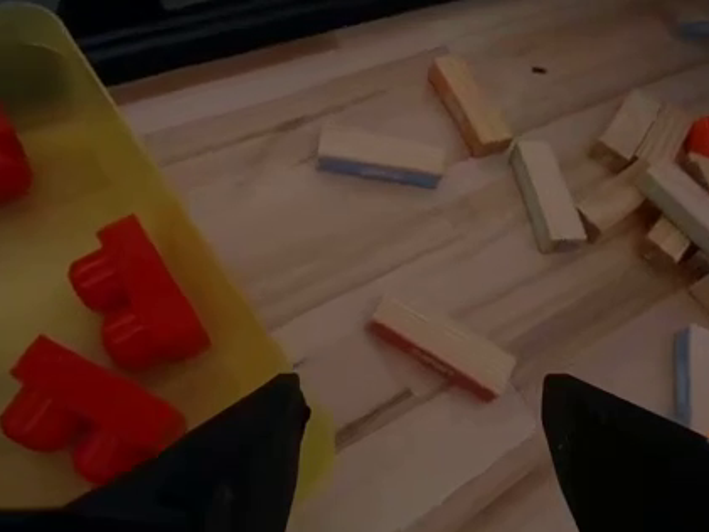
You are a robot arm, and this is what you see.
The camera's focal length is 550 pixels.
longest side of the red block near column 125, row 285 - 65 mm
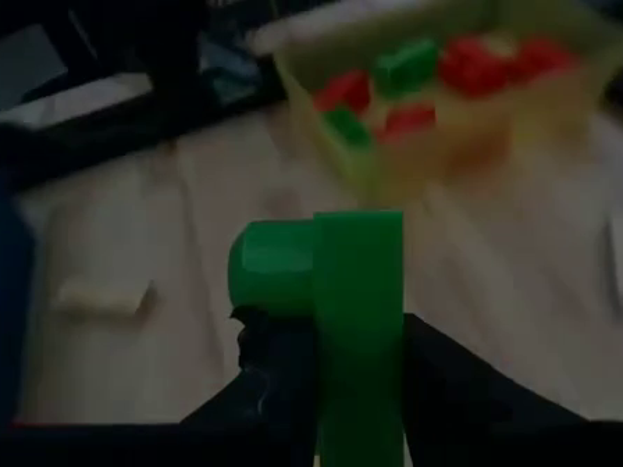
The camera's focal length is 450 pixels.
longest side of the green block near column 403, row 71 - 66 mm
